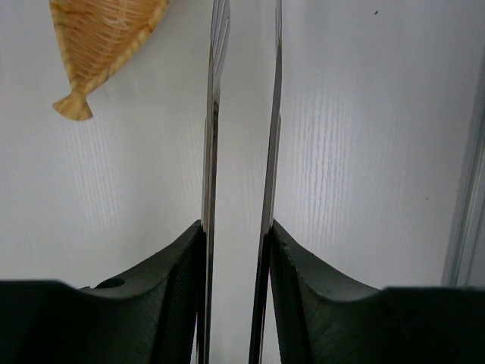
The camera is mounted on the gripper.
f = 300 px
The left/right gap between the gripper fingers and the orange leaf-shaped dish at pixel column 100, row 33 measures eleven centimetres to the left.
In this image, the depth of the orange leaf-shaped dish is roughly twenty-four centimetres.
